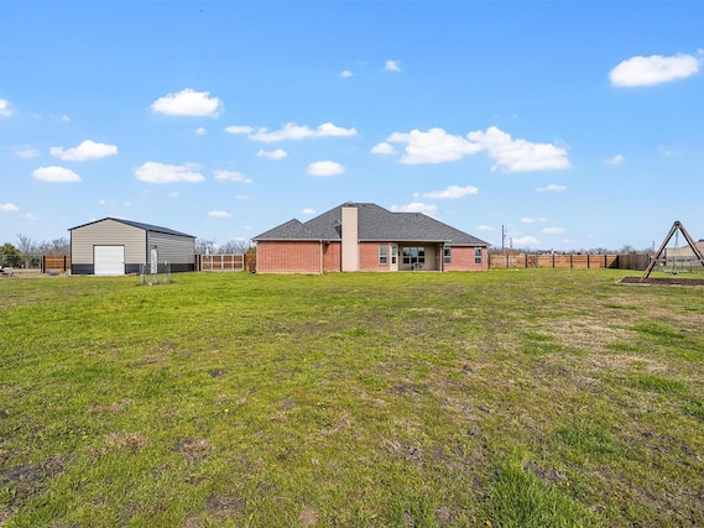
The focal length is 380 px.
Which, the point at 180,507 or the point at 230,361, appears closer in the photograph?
the point at 180,507

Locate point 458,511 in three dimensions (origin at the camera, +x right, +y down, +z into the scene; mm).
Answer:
(678, 1569, 2396)

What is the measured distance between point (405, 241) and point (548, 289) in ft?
54.8

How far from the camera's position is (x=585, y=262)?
38.4m

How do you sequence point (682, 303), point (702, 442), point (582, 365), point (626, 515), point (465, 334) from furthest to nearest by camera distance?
point (682, 303) → point (465, 334) → point (582, 365) → point (702, 442) → point (626, 515)

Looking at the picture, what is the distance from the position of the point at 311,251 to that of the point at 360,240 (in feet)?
14.2

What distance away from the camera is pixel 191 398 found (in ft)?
13.9

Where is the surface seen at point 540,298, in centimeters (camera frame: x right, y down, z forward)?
(631, 117, 1256)

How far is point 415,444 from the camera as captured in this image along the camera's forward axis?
10.5 ft

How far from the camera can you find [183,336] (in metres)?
7.28

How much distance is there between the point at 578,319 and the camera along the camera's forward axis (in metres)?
8.67

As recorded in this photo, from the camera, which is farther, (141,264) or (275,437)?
(141,264)

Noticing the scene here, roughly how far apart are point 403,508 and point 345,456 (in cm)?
70

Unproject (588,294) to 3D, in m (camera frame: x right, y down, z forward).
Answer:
(8.58, 1.13, 13.54)

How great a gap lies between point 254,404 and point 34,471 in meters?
1.75

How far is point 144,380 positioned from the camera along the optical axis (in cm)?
486

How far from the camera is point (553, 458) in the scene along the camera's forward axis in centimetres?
294

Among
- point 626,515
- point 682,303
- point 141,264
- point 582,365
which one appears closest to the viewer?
point 626,515

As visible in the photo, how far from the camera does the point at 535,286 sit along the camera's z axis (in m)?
17.3

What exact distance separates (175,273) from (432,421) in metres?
31.9

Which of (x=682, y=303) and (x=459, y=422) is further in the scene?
(x=682, y=303)

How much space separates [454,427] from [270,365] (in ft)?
9.30

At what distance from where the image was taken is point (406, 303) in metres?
11.7
